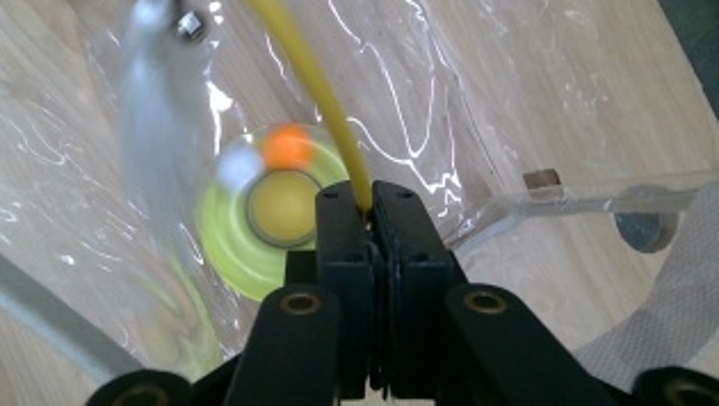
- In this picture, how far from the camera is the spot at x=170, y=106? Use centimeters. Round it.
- 28 centimeters
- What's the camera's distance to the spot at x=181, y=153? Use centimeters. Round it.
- 28 centimeters
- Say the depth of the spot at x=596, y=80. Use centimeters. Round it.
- 34 centimeters
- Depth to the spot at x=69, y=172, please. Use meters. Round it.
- 0.26 meters
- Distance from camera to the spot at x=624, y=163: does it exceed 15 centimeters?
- yes
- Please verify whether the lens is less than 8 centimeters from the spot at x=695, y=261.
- no
